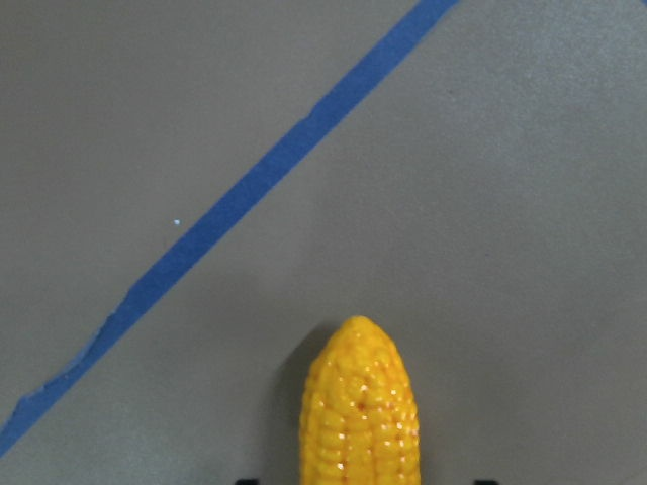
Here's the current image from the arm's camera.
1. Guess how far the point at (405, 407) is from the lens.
about 146 millimetres
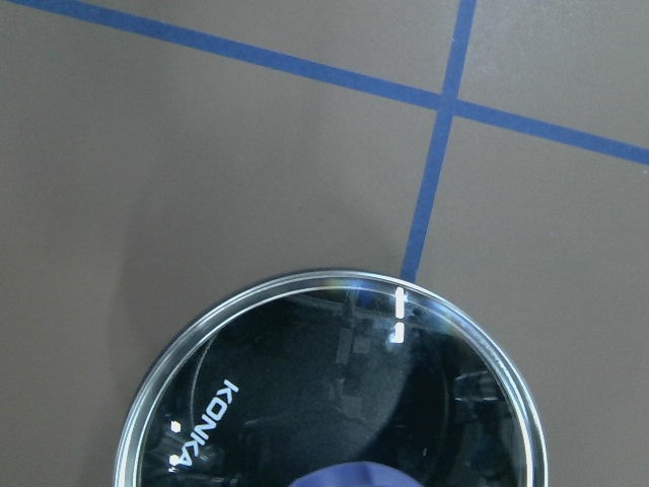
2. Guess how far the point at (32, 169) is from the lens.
about 264 millimetres
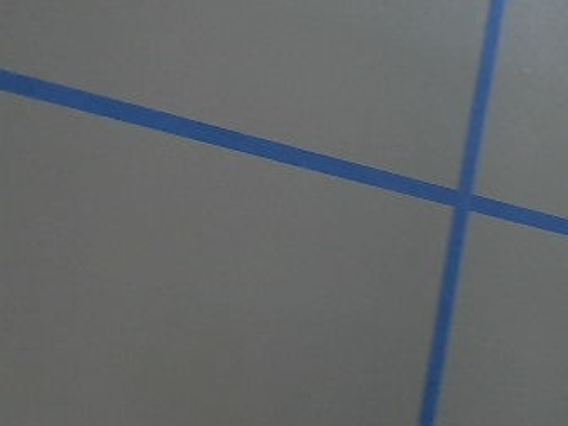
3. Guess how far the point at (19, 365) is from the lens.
about 380 millimetres
